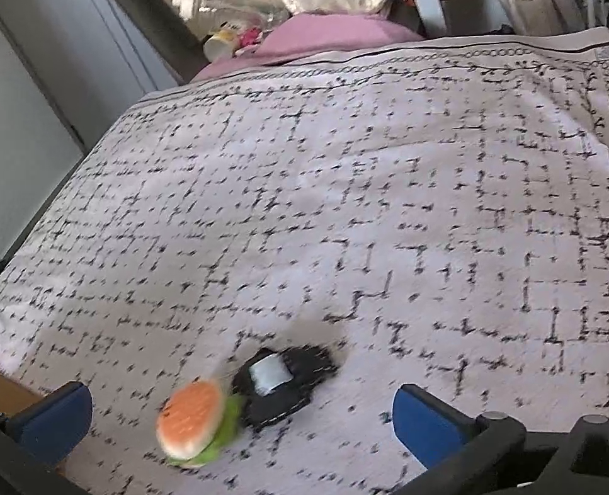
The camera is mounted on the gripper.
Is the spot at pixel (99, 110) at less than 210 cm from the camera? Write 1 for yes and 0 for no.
1
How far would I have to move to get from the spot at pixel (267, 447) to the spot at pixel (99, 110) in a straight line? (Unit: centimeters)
~159.7 cm
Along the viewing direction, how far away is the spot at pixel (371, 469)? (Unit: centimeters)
~24.6 cm
